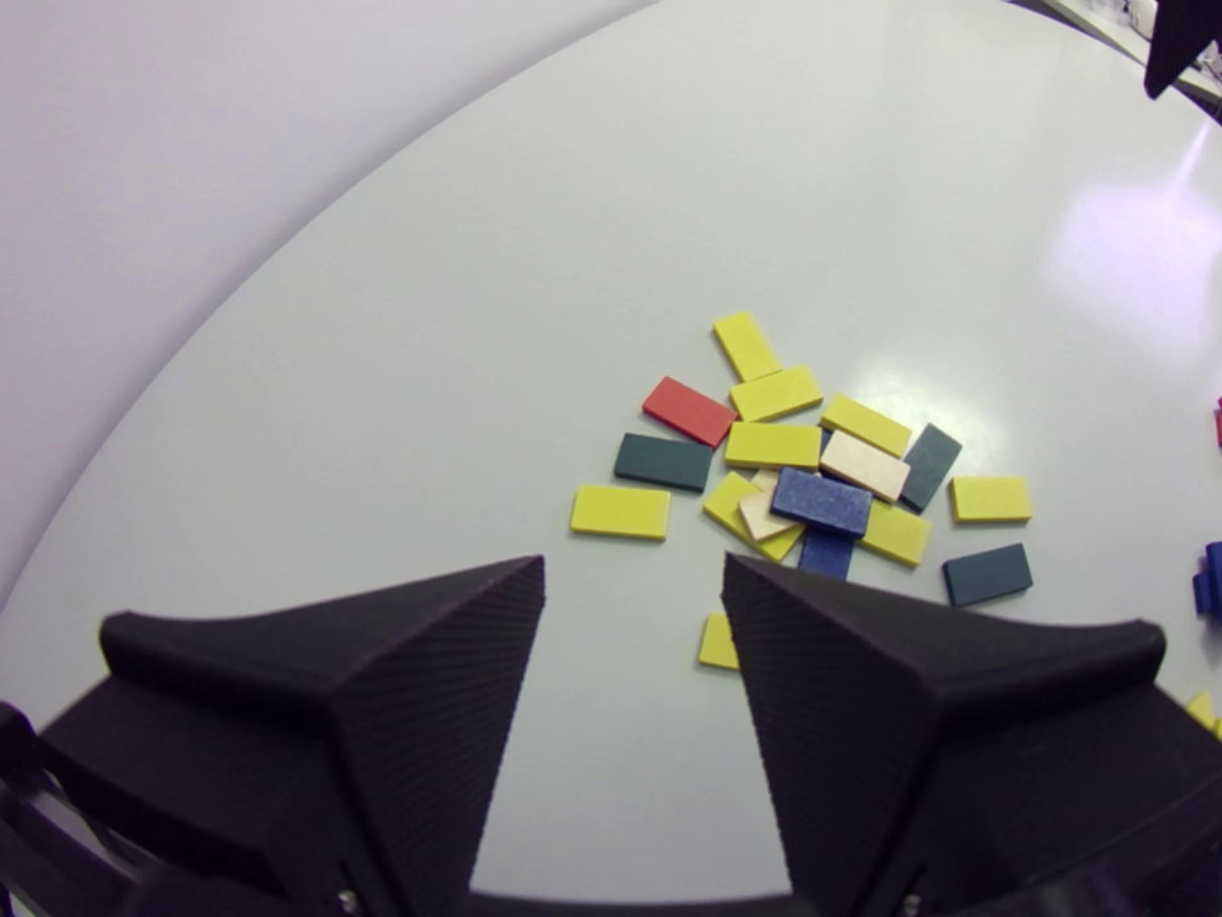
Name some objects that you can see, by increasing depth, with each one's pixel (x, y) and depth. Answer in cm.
1. dark blue block: [983, 576]; 21.0 cm
2. yellow block: [717, 648]; 21.4 cm
3. yellow block: [892, 531]; 22.8 cm
4. dark blue block: [822, 552]; 22.8 cm
5. yellow block: [974, 498]; 22.8 cm
6. dark blue block: [806, 497]; 23.1 cm
7. dark blue block: [931, 457]; 24.2 cm
8. yellow block: [722, 504]; 24.5 cm
9. yellow block: [618, 511]; 25.1 cm
10. yellow block: [750, 445]; 25.6 cm
11. yellow block: [842, 413]; 25.6 cm
12. dark green block: [661, 461]; 26.0 cm
13. red block: [707, 420]; 26.8 cm
14. yellow block: [775, 395]; 27.0 cm
15. yellow block: [740, 335]; 29.1 cm

